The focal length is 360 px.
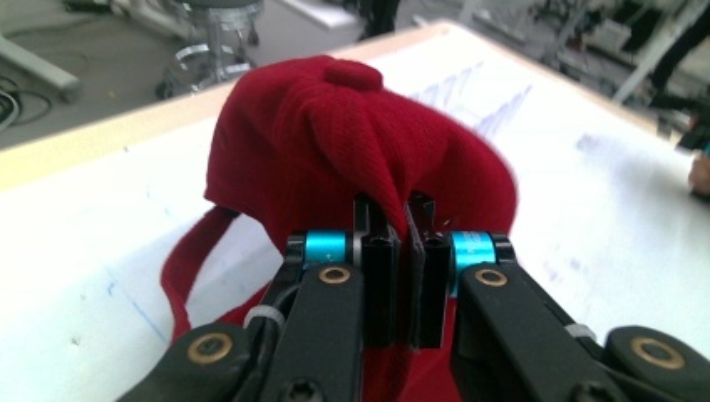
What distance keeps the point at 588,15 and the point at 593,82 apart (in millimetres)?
1065

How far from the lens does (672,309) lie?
31.7 centimetres

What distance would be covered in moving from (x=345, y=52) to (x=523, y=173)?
0.327m

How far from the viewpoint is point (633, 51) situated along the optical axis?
2.722 metres

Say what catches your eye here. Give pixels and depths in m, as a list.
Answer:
- cap (352,143): 0.089 m

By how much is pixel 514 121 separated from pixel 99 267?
0.484 m

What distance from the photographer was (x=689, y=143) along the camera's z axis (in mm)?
367

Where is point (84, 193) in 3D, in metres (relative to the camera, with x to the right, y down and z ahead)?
(-0.202, -0.006, 0.268)

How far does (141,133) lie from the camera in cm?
33.9

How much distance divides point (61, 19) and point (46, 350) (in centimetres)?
198.2

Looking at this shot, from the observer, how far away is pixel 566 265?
1.072 ft

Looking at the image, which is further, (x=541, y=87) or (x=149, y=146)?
(x=541, y=87)

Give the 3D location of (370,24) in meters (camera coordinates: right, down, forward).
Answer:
(0.064, -0.728, 1.492)

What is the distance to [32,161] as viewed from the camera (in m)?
0.293

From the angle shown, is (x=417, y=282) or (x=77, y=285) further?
(x=77, y=285)

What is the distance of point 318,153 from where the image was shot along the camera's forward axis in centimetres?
9.9

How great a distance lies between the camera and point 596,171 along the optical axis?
45.0cm

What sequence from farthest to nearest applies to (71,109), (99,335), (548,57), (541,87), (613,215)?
(548,57), (71,109), (541,87), (613,215), (99,335)
